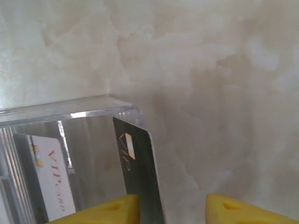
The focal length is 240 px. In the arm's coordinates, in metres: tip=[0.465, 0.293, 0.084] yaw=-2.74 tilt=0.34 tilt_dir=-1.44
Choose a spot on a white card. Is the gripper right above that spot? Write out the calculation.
White card: at (52, 180)
Going straight down, the gripper lands at: (162, 154)
Error right in the picture ~ -0.054 m
Error up in the picture ~ 0.003 m
Picture right, in the arm's axes = (cos(yaw), sin(yaw)) = (cos(-2.74), sin(-2.74)) = (-0.920, -0.391)
Picture up, in the arm's axes = (-sin(yaw), cos(yaw)) = (0.391, -0.920)
Move = error right * picture right + error up * picture up = -0.054 * (-0.920, -0.391) + 0.003 * (0.391, -0.920) = (0.051, 0.018) m
Target = tip + move = (0.465, 0.293) + (0.051, 0.018) = (0.516, 0.311) m
Length of the move = sqrt(0.051**2 + 0.018**2) = 0.054 m
Lined up (within 0.02 m)? 0.054 >= 0.02, so no
